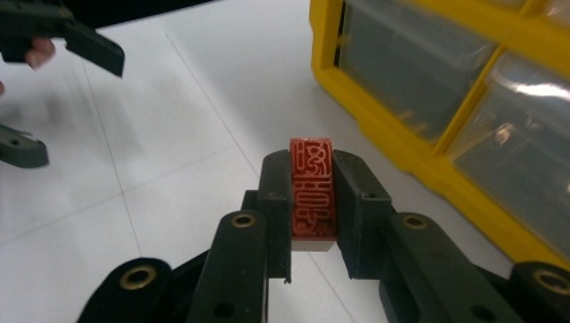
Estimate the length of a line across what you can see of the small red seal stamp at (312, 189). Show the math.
True span ~ 3.4 cm
Edge pixels: (311, 139), (314, 239)
Apparent span = sqrt((314 - 311)**2 + (239 - 139)**2) = 100 px
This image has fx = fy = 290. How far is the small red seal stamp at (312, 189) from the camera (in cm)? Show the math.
Distance from the camera = focal length * true span / apparent span = 290 * 3.4 / 100 = 9.9 cm
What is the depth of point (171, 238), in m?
0.193
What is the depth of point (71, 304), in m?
0.169
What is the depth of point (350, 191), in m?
0.079
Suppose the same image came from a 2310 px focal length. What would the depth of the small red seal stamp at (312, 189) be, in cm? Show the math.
Distance from the camera = focal length * true span / apparent span = 2310 * 3.4 / 100 = 78.5 cm
